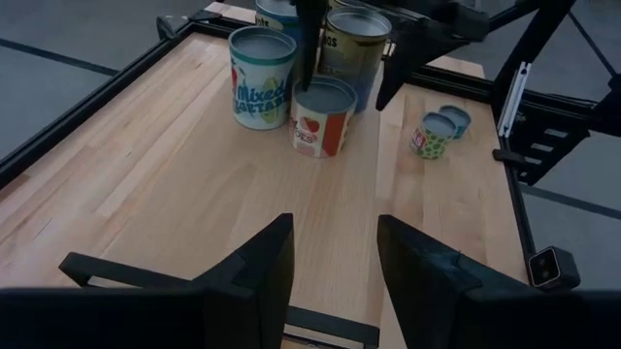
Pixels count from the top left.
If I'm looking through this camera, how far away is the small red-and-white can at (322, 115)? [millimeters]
Roughly 291 millimeters from the viewpoint.
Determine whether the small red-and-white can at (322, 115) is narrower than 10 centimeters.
yes
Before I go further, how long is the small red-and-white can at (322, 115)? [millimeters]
About 83 millimeters, I think.
